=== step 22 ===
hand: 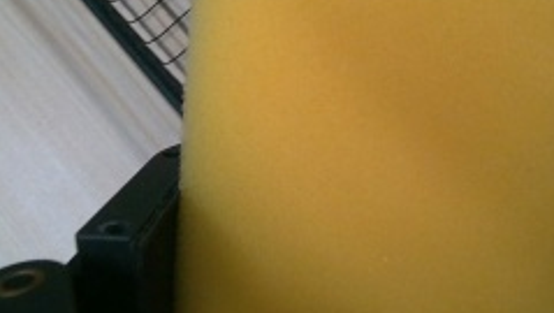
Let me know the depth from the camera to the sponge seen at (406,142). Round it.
about 7 cm
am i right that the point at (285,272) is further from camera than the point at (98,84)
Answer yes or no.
no
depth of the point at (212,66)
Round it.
about 7 cm
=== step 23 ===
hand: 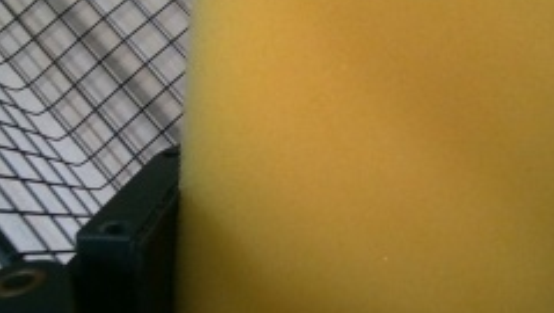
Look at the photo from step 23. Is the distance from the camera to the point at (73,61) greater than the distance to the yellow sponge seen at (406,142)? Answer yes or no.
yes
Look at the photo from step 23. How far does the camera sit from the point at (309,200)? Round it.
about 7 cm
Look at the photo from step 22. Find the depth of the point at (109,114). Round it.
about 23 cm
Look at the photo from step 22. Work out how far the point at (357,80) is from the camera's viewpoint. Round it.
about 7 cm
